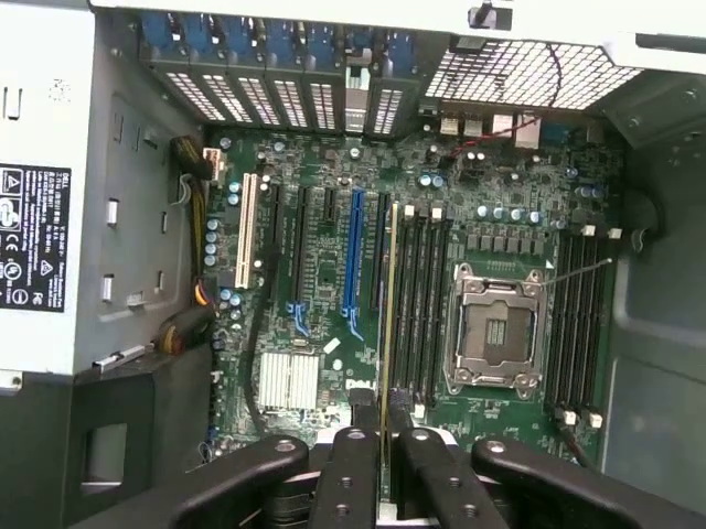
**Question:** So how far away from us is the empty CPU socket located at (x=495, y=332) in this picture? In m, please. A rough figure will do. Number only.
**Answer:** 0.34

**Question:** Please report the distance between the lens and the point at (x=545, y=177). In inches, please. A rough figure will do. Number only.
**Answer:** 13

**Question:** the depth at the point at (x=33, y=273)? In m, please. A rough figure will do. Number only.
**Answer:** 0.19

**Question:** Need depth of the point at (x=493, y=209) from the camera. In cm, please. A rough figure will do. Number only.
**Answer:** 33

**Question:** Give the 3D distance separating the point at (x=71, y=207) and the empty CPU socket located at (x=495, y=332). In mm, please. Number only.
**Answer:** 290

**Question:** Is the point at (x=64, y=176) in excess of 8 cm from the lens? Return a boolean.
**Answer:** True

